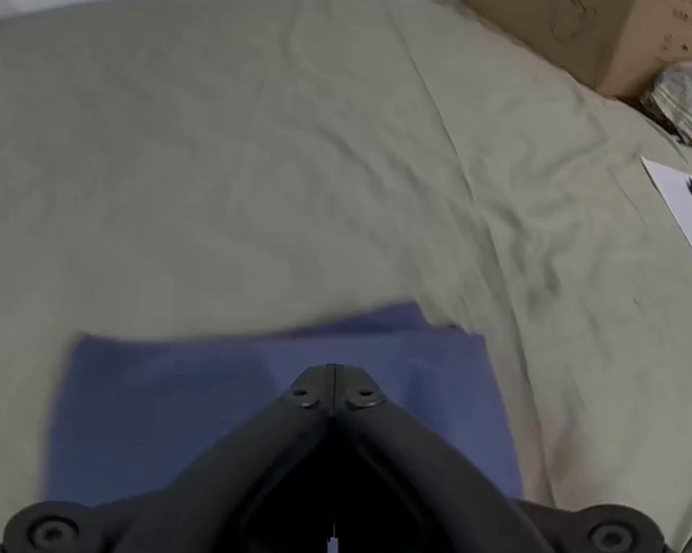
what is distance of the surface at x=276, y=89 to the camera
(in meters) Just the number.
0.455

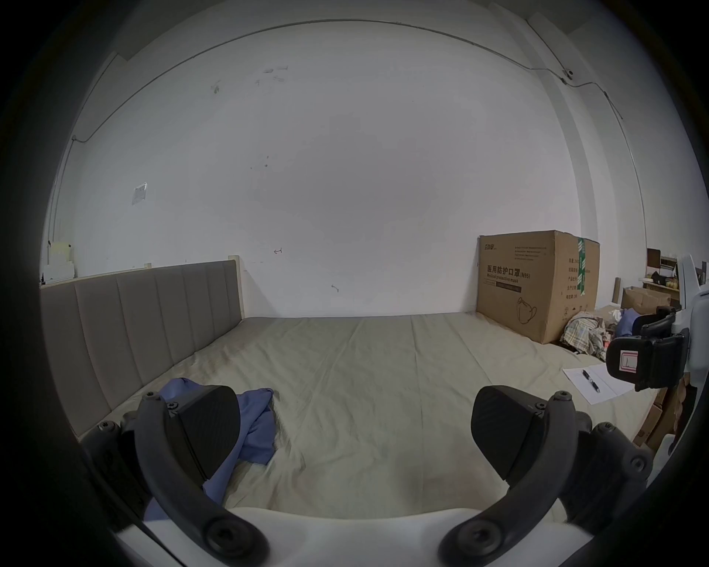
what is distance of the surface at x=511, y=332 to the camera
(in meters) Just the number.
0.819

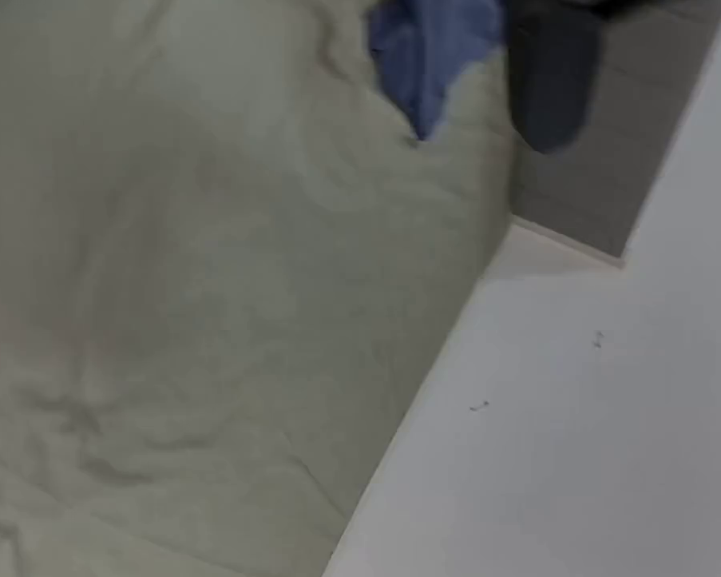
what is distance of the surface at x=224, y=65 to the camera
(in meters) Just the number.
0.333

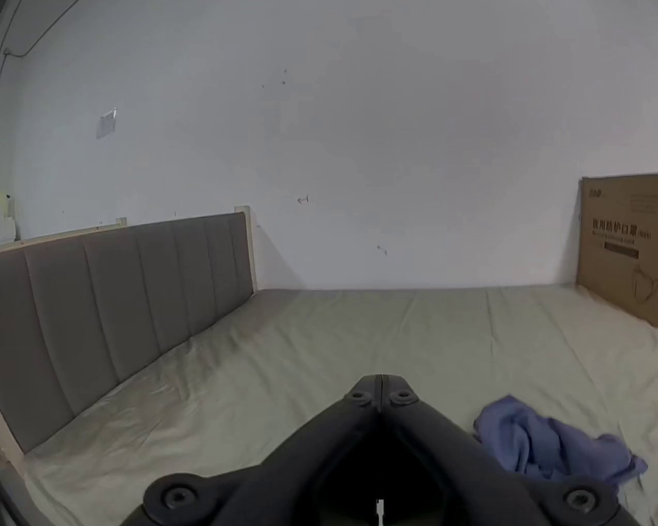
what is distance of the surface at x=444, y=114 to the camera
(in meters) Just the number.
1.025

